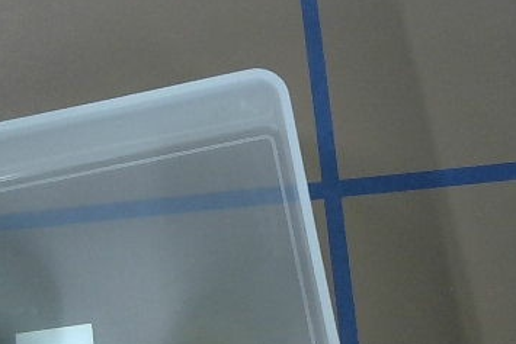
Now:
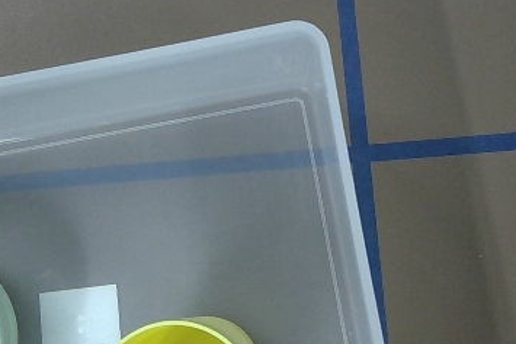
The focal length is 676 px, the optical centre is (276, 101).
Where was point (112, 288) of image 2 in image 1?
[88, 327]
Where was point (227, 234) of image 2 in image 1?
[200, 272]
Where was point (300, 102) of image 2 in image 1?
[270, 139]
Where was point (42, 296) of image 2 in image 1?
[19, 337]
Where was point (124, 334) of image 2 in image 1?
out of view
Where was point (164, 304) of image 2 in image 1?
[139, 343]
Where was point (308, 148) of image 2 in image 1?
[279, 184]
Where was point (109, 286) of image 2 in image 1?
[85, 325]
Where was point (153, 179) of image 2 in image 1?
[126, 218]
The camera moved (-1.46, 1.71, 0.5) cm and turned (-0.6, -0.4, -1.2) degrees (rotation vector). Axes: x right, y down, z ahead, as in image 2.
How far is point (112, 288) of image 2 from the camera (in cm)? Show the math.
Match in image 1: (88, 327)
Lens distortion: small
With the camera's turn undone = (88, 327) rotated by (0.6, 0.4, 1.2) degrees = (89, 315)
Shift in y = 315 - 288 = 27 px
Pixels from centre = 315 - 101 = 214 px
Depth = (focal length * move down - pixels from centre * move ahead) / shift = (676 * 1.71 - 214 * 0.5) / 27 = (1155.96 - 107) / 27 = 1048.96 / 27 = 38.9 cm
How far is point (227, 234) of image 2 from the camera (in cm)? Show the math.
Match in image 1: (200, 272)
Lens distortion: small
With the camera's turn undone = (200, 272) rotated by (0.6, 0.4, 1.2) degrees = (201, 263)
Shift in y = 263 - 234 = 29 px
Pixels from centre = 263 - 101 = 162 px
Depth = (focal length * move down - pixels from centre * move ahead) / shift = (676 * 1.71 - 162 * 0.5) / 29 = (1155.96 - 81) / 29 = 1074.96 / 29 = 37.1 cm
